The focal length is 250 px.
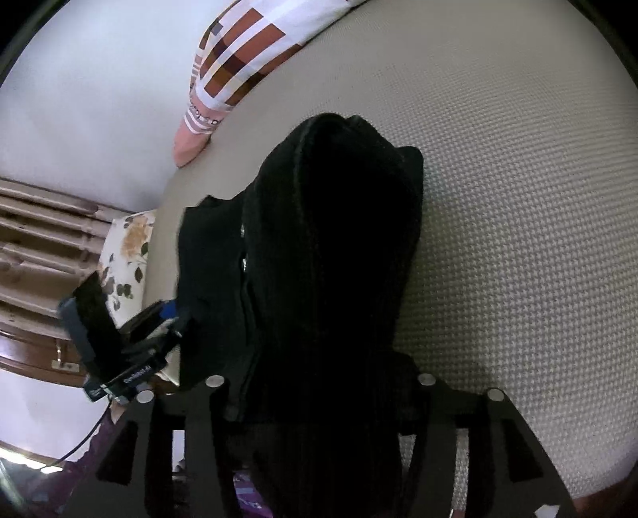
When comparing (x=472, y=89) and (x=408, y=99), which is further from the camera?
(x=408, y=99)

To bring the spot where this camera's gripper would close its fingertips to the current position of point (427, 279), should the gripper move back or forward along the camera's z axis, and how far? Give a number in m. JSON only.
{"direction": "back", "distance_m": 0.022}

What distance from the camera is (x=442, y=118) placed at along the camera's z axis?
11.1 cm

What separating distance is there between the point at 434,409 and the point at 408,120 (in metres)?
0.153

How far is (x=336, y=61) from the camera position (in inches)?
7.53

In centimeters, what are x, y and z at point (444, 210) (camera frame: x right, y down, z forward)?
(6.2, -2.9, 10.6)

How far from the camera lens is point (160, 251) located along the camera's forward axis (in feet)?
1.734

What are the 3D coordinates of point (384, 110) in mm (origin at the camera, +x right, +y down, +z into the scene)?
(47, -112, 141)

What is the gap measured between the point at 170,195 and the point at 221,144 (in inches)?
13.59

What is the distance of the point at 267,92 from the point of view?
27.7 centimetres

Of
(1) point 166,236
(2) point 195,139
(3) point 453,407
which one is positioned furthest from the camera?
(1) point 166,236

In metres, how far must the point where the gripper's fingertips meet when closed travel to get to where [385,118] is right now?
0.147

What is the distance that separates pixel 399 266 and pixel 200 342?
0.631 ft

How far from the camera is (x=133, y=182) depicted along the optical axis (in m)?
0.791

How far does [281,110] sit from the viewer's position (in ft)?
0.785

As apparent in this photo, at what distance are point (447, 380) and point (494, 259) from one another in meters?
0.057

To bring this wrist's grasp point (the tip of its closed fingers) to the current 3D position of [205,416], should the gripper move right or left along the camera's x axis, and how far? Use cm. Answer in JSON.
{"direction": "left", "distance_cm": 3.4}

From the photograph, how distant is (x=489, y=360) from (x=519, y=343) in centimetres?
1.5

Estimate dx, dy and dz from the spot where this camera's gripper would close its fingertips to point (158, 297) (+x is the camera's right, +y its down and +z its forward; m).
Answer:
(-0.353, 0.023, 0.334)

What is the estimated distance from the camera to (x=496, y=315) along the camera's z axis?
8.2cm

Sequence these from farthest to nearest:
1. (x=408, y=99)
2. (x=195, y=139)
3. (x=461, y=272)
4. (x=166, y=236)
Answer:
(x=166, y=236) > (x=195, y=139) > (x=408, y=99) > (x=461, y=272)

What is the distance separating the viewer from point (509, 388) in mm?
70

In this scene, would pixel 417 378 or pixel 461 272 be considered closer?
pixel 417 378

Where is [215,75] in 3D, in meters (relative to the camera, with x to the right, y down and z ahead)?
(-0.167, -0.318, 0.280)

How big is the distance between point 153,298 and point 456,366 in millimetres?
623

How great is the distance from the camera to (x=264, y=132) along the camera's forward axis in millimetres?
253

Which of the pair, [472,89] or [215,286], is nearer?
[472,89]
